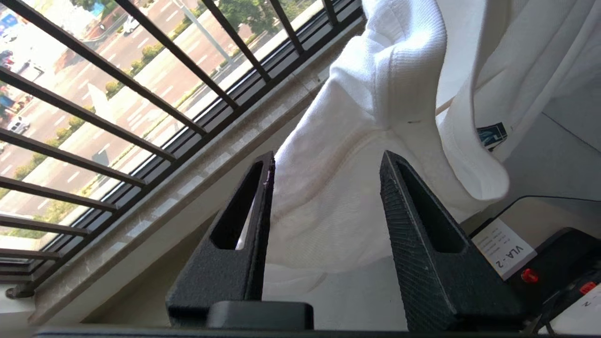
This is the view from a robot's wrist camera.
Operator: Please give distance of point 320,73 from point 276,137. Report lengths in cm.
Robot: Going straight from point 320,73 to point 276,137 covers 21.7 cm.
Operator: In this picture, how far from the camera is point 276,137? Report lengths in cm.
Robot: Along the camera's viewing axis, point 276,137 is 89.2 cm out.
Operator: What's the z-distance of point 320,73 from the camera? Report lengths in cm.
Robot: The distance between the camera and point 320,73 comes out to 82.6 cm.
